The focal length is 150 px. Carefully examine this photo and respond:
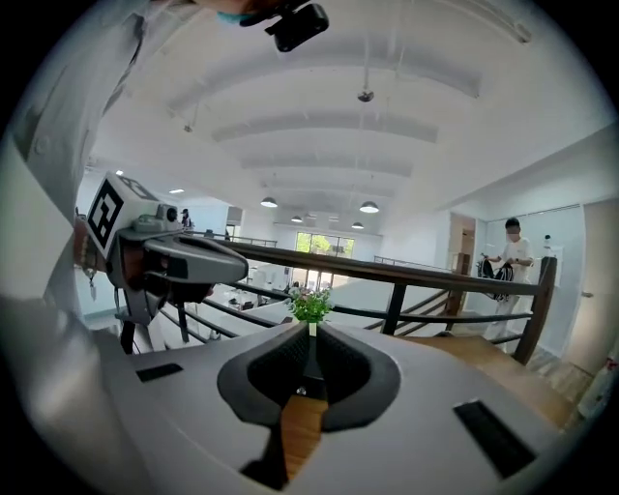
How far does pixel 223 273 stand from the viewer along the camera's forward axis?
13.1cm

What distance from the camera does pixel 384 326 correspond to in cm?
64.5

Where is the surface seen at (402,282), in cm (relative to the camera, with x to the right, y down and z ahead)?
(44.4, 16.6, 64.3)

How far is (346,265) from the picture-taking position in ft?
2.279

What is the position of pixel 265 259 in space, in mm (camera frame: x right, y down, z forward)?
(-252, 57, 763)

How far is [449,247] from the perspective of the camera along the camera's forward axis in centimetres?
284.6

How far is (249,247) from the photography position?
787mm

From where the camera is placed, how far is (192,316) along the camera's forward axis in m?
0.935

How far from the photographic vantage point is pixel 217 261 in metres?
0.126

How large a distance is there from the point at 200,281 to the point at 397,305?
2.557 ft

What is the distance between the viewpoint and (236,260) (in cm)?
13.9

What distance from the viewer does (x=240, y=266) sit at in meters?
0.139

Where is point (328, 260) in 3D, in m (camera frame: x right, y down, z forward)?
(0.078, 0.057, 0.711)
